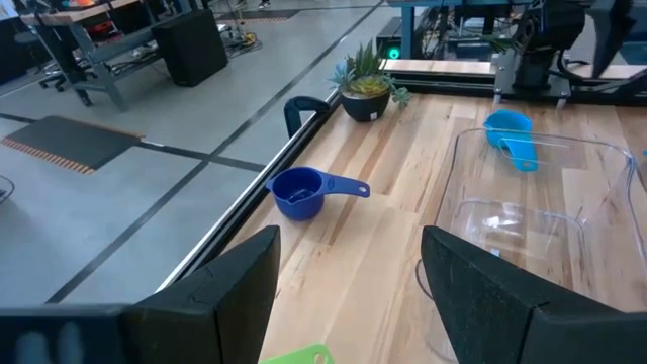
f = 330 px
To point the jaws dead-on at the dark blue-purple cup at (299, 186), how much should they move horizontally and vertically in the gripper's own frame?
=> 0.051 m left / 0.119 m down
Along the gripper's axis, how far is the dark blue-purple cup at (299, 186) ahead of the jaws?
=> 0.376 m
